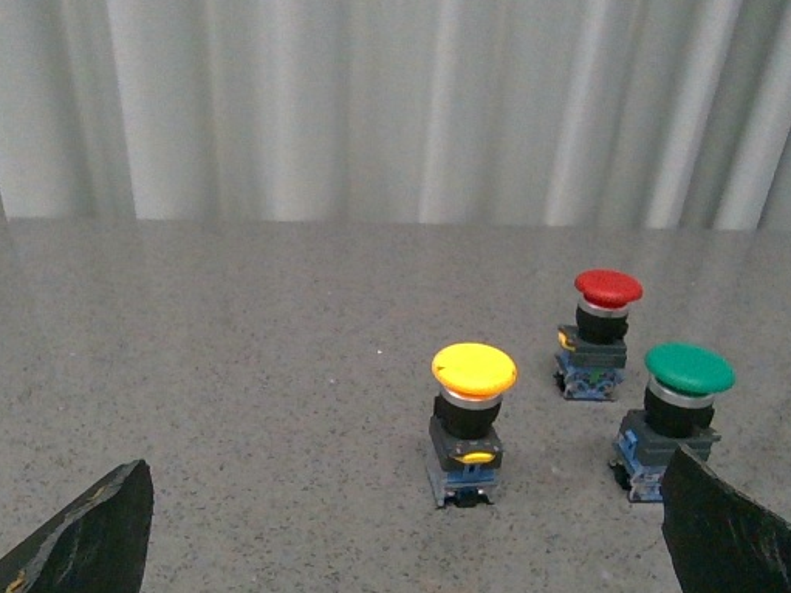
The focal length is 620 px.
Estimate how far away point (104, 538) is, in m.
0.081
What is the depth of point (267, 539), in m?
0.287
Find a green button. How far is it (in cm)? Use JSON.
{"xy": [692, 370], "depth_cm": 27.9}
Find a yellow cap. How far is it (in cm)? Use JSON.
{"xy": [472, 370], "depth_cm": 28.1}
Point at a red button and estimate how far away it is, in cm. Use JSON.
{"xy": [607, 288], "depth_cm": 35.8}
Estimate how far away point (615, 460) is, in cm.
33.6
